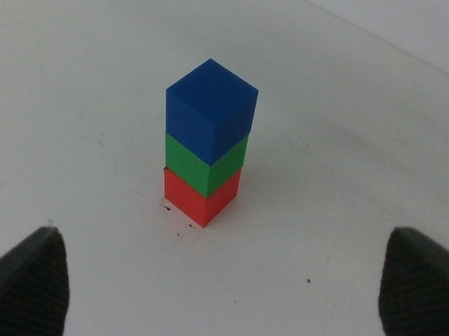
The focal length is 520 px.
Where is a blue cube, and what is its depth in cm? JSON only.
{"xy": [210, 97], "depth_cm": 37.9}
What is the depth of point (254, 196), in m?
0.514
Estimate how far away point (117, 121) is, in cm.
56.4
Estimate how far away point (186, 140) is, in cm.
40.2
